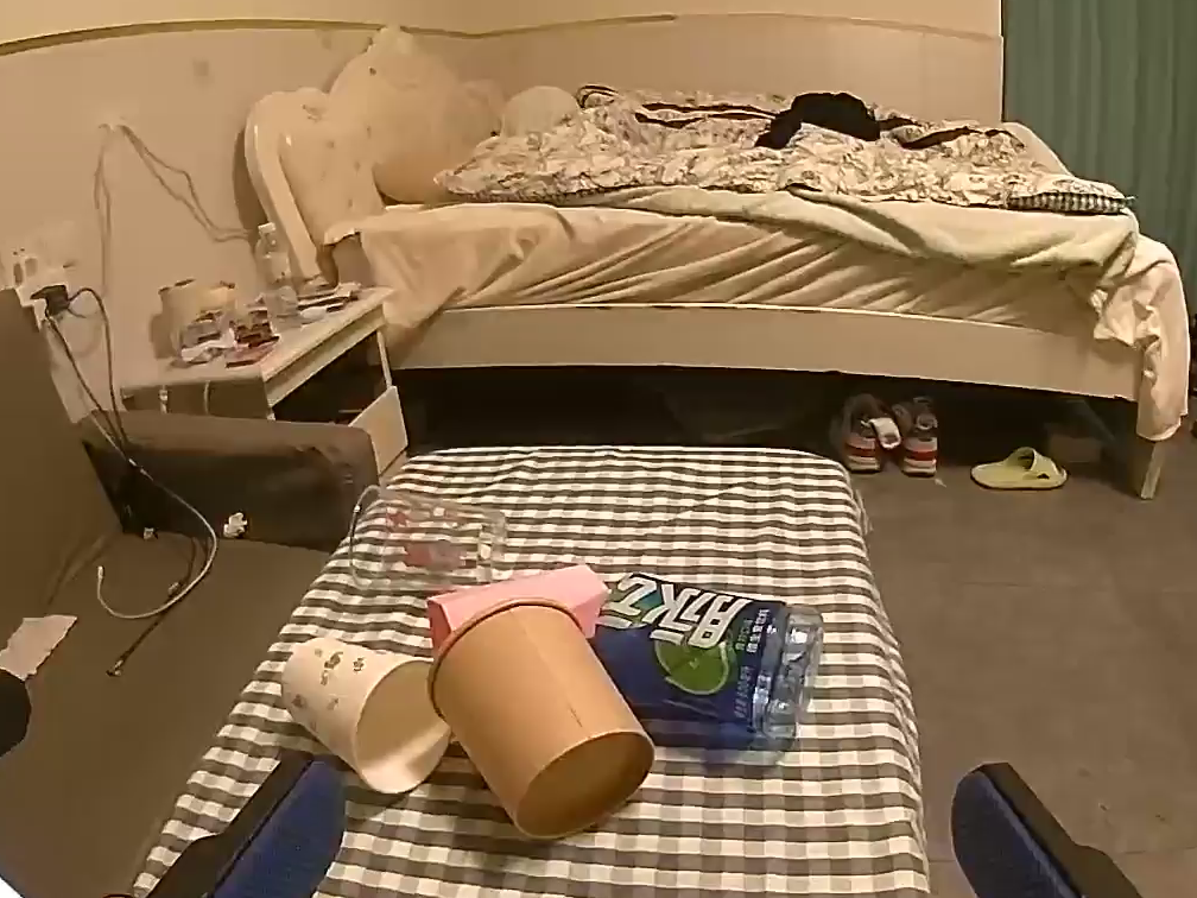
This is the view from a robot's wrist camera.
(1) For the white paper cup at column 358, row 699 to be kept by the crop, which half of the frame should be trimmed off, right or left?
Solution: right
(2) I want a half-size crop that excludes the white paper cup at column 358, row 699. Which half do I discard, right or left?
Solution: left
